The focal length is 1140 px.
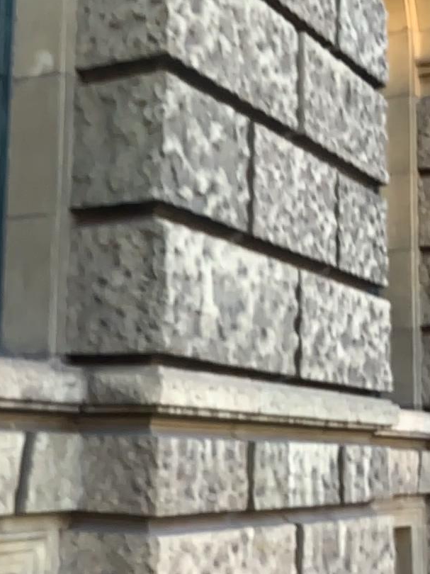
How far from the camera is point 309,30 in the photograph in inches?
194

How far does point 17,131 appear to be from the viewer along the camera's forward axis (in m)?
3.93

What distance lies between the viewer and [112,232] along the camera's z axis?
372 cm

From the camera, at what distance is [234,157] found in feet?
13.9

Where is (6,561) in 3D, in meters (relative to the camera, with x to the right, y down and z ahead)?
(-0.63, 0.83, 3.42)

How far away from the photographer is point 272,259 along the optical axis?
4429 millimetres

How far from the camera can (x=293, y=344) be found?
14.9ft

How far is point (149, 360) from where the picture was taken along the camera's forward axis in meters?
3.75

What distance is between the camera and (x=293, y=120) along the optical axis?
15.5ft

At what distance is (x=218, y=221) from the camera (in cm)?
407
